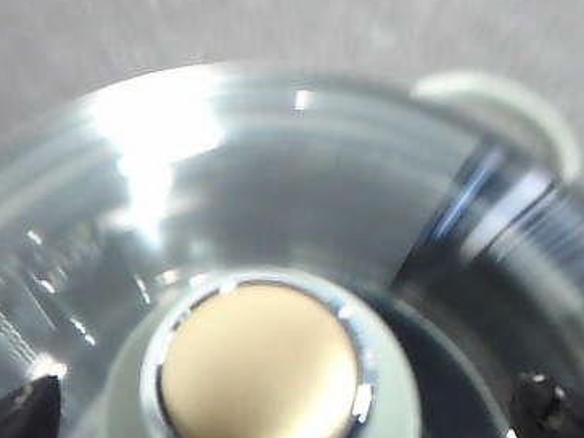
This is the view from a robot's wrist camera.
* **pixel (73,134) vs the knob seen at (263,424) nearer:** The knob seen at (263,424).
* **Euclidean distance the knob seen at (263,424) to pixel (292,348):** 0.016 metres.
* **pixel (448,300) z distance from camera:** 0.260 metres.
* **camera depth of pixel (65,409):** 0.256 metres.
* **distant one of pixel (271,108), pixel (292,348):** Pixel (271,108).
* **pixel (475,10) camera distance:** 0.453 metres.
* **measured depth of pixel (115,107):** 0.236 metres.
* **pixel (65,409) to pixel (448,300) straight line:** 0.141 metres.
